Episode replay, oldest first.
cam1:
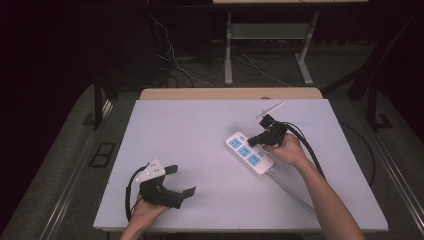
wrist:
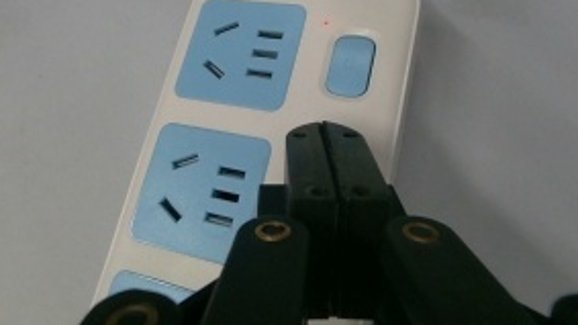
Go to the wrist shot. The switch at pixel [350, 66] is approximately 0.011 m in width.
